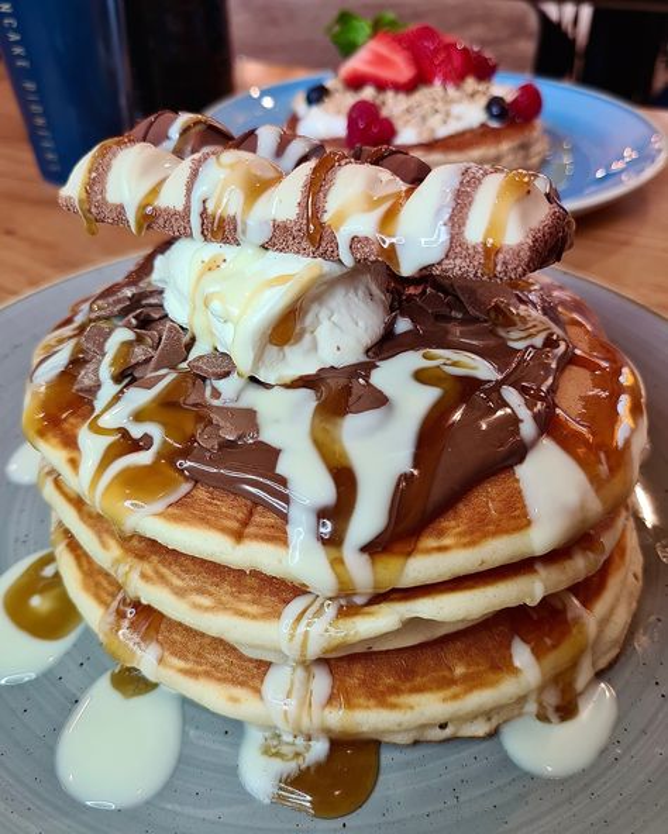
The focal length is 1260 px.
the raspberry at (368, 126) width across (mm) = 21
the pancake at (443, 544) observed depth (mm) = 318
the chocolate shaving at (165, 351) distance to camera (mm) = 351
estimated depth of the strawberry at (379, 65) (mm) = 621
